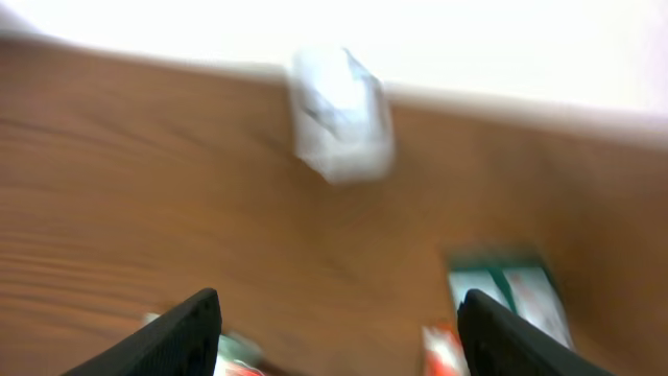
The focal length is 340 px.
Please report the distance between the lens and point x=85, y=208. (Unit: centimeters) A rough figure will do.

roughly 37 cm

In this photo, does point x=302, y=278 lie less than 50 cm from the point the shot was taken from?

yes

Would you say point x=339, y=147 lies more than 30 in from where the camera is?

no

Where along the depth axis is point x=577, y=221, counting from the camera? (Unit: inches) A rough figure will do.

roughly 20 in

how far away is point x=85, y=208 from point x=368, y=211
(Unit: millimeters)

roughly 326 mm

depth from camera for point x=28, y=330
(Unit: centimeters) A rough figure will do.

roughly 31 cm

